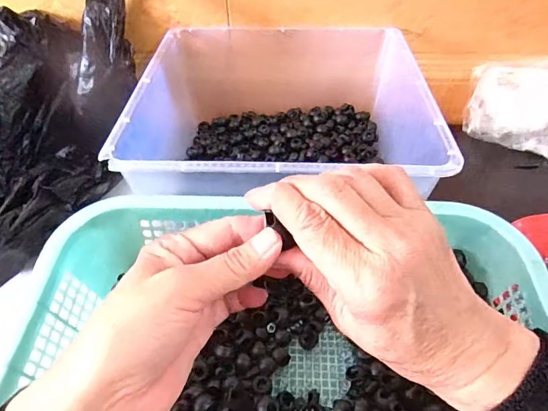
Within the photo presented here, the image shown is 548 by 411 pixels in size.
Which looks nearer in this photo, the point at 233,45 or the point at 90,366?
the point at 90,366

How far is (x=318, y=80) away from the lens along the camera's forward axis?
0.59m

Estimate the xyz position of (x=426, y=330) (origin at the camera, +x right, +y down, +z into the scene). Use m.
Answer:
(0.070, 0.058, 0.192)

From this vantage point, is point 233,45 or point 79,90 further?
point 233,45

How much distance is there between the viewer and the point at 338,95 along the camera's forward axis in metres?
0.59

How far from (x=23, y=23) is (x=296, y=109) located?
1.183 feet

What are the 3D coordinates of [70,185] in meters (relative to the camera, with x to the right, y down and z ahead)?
(-0.228, -0.022, 0.460)

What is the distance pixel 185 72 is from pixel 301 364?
1.331ft

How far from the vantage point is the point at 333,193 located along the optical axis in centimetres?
20.0

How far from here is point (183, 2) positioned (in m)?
0.52

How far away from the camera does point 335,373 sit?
13.95 inches

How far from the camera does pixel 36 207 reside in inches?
15.90

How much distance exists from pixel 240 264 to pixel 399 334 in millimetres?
82

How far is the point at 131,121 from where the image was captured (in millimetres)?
391

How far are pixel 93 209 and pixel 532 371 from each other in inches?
13.19

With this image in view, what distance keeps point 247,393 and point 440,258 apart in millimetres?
202

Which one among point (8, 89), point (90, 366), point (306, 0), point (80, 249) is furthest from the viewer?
point (306, 0)

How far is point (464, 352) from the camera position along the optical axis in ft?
0.65

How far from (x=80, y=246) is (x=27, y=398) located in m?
0.17

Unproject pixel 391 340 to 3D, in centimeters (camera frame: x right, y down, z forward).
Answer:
(5.5, 6.3, 19.3)

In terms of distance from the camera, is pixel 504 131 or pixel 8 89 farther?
pixel 504 131

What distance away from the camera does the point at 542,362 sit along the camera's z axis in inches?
7.78

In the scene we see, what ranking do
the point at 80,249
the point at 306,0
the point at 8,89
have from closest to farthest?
1. the point at 80,249
2. the point at 8,89
3. the point at 306,0
